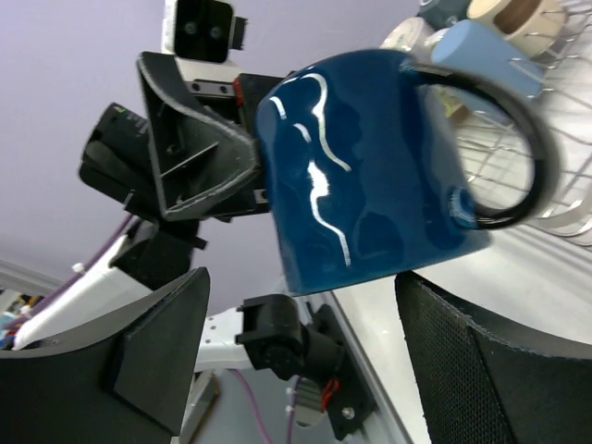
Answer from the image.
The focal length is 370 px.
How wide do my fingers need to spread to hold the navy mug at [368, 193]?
0.093 meters

